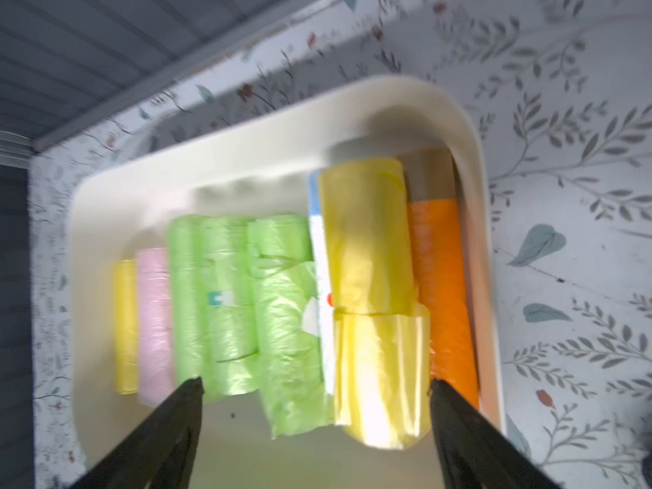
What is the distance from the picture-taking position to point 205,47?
0.31m

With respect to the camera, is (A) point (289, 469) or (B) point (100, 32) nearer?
(A) point (289, 469)

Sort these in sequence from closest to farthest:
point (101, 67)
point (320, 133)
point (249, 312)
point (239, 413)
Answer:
1. point (320, 133)
2. point (249, 312)
3. point (239, 413)
4. point (101, 67)

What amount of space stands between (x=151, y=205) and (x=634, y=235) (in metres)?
0.40

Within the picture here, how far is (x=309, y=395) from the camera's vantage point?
7.24 inches

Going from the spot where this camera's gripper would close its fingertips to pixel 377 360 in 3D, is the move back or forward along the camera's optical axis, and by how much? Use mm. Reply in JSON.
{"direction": "forward", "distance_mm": 34}

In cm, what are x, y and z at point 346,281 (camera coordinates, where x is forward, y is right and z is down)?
(13.6, 1.0, 1.7)

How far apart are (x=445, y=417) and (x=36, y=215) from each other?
67.0cm

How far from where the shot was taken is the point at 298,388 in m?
0.19

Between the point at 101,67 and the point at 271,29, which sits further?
the point at 101,67

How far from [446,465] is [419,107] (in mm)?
145

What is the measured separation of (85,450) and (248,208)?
10.27 inches

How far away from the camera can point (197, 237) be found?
0.23m

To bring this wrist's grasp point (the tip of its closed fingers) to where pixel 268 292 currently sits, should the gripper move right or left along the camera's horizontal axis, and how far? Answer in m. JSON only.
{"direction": "left", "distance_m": 0.039}

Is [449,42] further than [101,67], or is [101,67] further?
[101,67]

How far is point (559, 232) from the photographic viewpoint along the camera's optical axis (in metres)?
0.17

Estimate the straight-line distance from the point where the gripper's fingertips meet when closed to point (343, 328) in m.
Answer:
0.04

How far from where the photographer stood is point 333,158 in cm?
21.2

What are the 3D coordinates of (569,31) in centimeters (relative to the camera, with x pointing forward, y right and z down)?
(16.9, 14.7, -12.1)

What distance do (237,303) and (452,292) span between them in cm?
15.0

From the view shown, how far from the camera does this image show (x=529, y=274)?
17.7 cm

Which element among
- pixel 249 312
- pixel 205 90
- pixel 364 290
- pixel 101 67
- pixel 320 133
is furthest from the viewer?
pixel 101 67

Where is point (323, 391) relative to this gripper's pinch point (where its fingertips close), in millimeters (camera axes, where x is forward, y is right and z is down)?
(92, 0, 44)

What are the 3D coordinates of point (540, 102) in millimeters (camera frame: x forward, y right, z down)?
(174, 134, -83)

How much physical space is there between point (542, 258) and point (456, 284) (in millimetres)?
64

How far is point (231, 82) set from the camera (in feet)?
0.92

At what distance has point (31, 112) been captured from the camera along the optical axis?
16.19 inches
